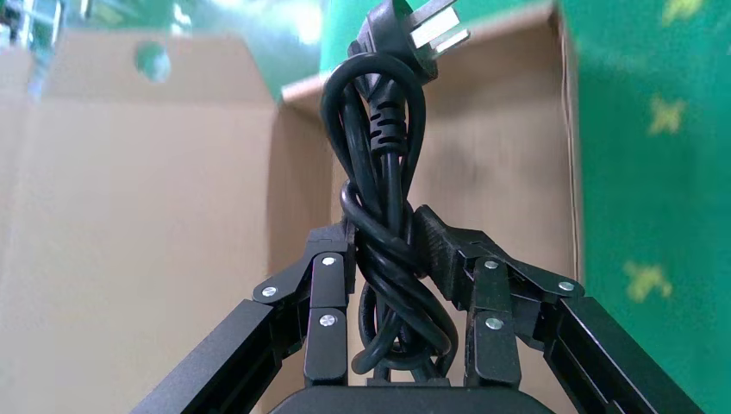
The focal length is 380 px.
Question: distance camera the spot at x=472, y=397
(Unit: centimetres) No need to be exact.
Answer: About 7 cm from the camera.

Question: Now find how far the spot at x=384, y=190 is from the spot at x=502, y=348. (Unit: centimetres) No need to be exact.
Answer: Straight line: 7 cm.

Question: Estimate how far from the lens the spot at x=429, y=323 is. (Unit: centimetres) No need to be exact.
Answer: The depth is 14 cm.

